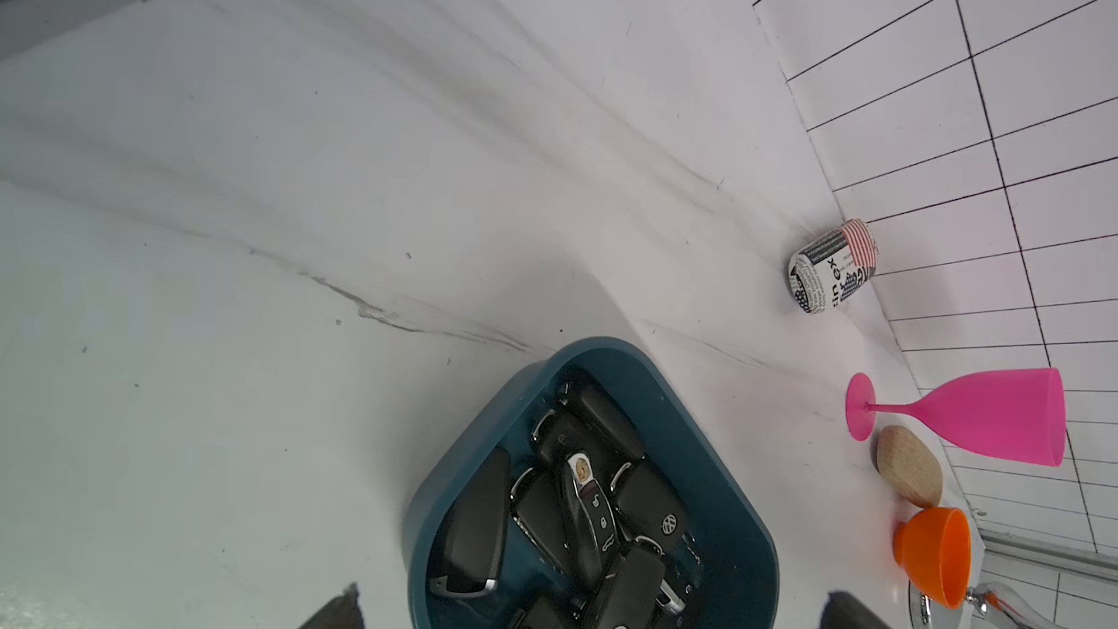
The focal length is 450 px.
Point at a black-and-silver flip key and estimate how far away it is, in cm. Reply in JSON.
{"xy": [585, 397], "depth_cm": 26.8}
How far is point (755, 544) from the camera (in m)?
0.325
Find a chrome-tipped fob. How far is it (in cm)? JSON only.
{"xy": [585, 503], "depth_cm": 25.7}
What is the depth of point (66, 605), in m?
0.163
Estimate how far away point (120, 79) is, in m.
0.173
